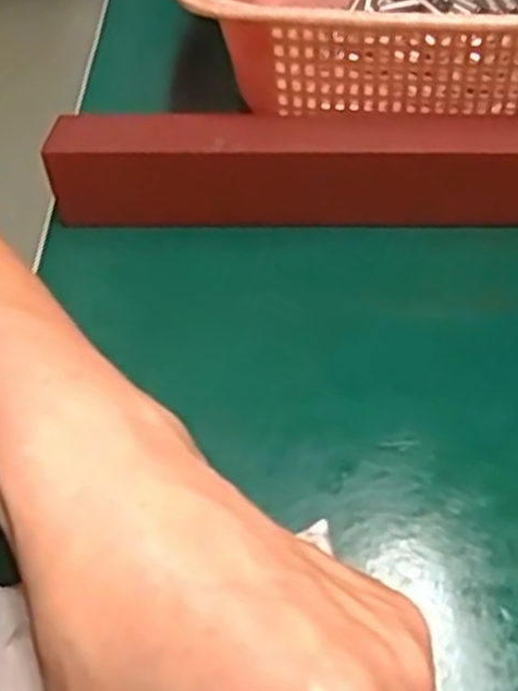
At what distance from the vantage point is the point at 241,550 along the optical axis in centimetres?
18.8

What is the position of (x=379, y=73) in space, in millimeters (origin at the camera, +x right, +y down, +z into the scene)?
(48, -110, 339)

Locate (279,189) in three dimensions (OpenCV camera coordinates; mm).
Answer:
(8, -62, 341)

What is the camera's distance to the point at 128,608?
0.589 ft

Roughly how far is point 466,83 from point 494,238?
65mm

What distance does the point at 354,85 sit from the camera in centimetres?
34.8

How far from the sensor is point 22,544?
19.8 centimetres

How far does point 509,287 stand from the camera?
1.111 ft

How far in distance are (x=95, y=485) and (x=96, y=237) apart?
184mm

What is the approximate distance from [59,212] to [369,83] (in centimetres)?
13.5

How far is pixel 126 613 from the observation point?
0.180 m

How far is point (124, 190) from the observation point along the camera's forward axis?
1.139 feet

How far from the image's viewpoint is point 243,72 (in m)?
0.366

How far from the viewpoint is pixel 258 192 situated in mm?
342

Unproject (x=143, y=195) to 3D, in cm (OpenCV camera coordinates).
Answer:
(-4.5, -6.0, 34.8)

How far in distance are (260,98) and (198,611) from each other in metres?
0.248
